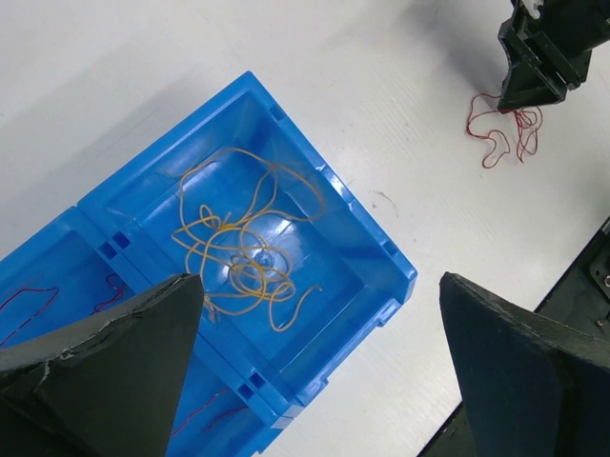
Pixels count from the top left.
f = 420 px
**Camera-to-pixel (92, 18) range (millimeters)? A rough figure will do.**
386

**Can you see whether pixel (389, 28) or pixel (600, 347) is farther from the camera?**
pixel (389, 28)

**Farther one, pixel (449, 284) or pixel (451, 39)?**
pixel (451, 39)

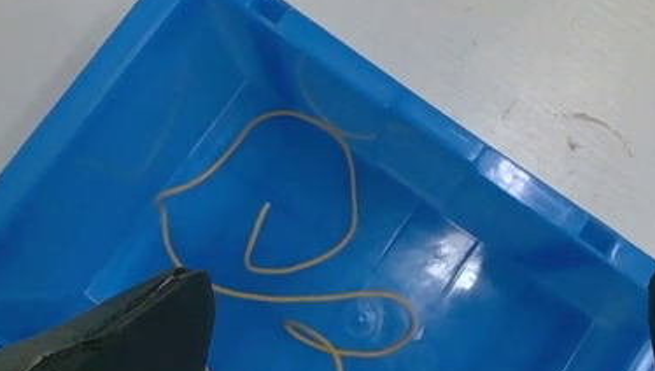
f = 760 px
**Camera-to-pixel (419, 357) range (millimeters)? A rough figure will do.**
349

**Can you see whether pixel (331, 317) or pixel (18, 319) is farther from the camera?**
pixel (331, 317)

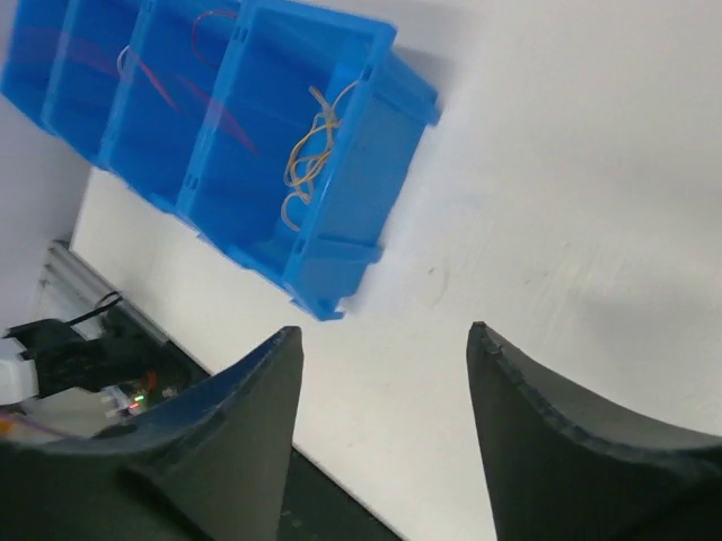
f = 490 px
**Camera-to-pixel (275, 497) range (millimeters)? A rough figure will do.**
113

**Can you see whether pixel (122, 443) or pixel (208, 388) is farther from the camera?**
pixel (208, 388)

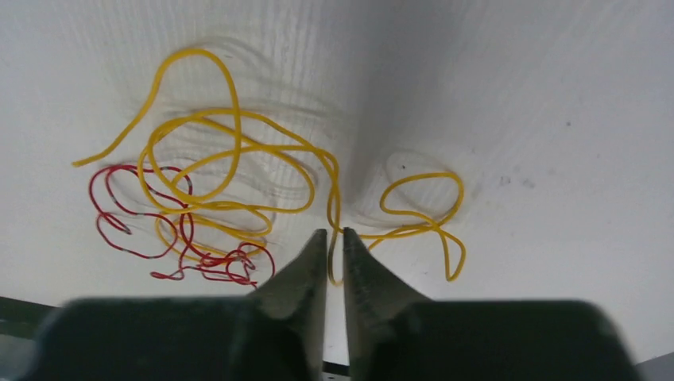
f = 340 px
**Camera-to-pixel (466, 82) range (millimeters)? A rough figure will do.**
107

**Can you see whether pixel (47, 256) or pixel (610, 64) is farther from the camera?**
pixel (47, 256)

